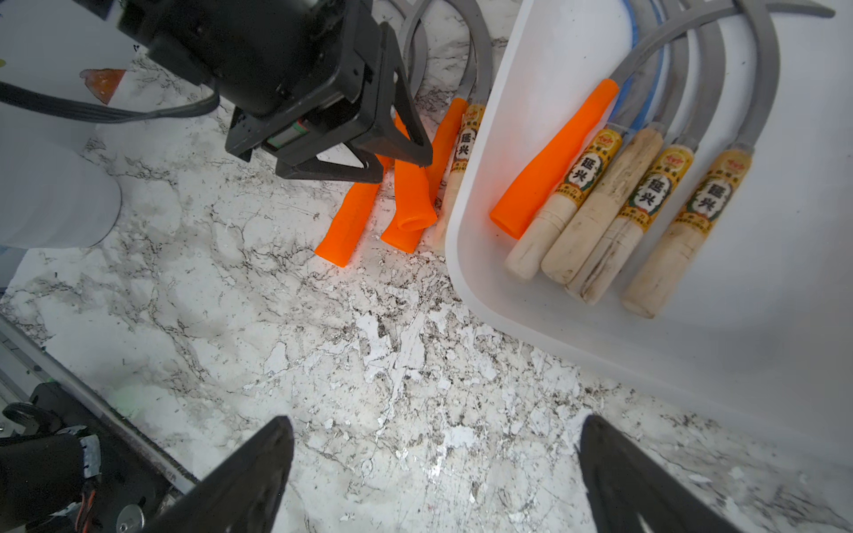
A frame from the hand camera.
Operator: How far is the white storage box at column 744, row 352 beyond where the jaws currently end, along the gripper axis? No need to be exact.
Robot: 10 cm
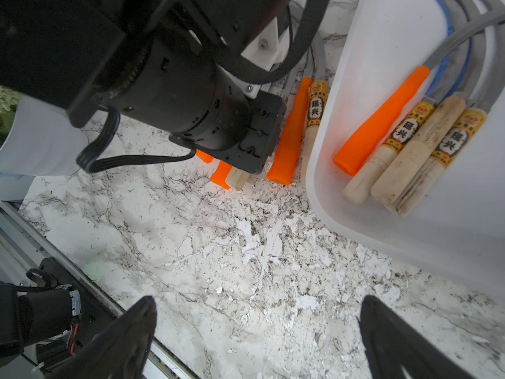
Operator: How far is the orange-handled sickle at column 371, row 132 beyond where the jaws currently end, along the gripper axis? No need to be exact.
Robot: 20 cm
